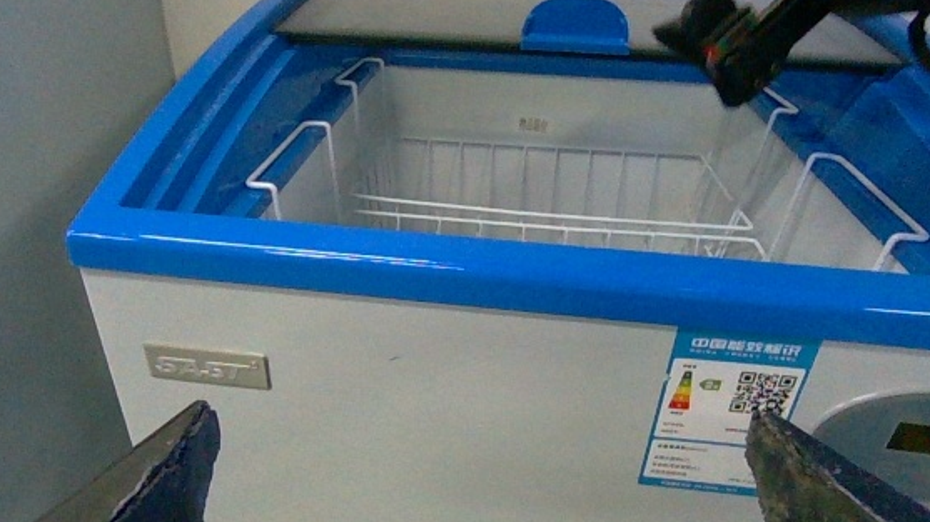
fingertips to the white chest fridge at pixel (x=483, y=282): 8.3in
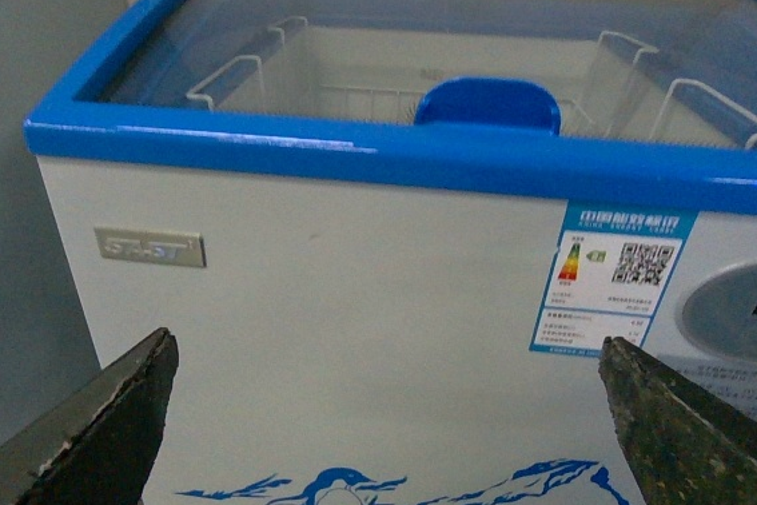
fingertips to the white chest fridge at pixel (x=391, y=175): 7.6in
